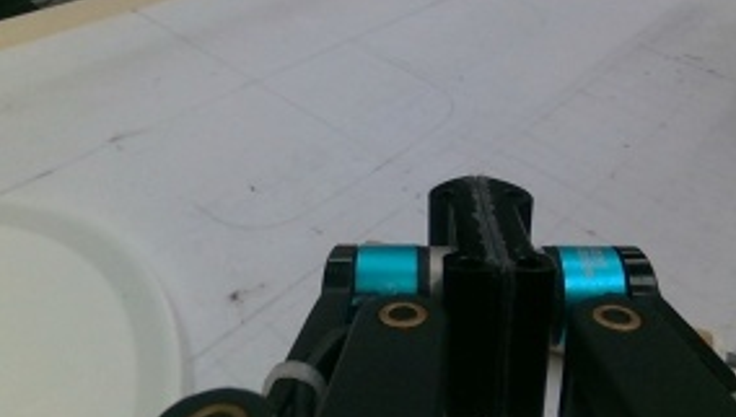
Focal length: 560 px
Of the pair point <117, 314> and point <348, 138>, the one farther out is point <348, 138>.
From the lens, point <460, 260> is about 2.9 inches away.
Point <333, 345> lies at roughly 2.8 inches from the camera.
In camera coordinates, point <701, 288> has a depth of 8.0 inches.
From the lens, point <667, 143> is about 10.6 inches away.
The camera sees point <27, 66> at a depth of 12.9 inches.
